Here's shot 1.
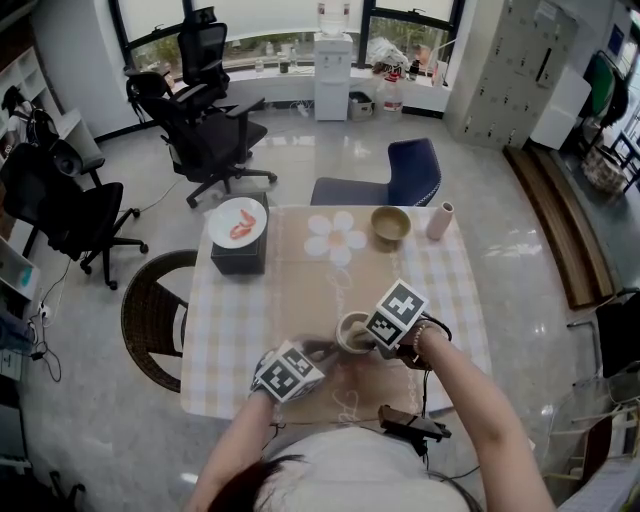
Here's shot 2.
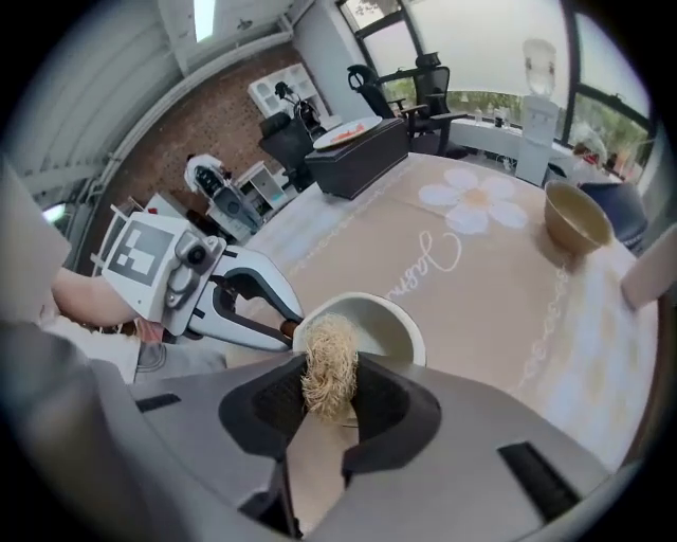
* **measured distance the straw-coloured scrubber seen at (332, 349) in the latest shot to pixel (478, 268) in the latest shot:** 185mm
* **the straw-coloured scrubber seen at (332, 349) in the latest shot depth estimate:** 90mm
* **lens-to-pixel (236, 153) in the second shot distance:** 2078mm
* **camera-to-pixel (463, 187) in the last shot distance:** 211mm
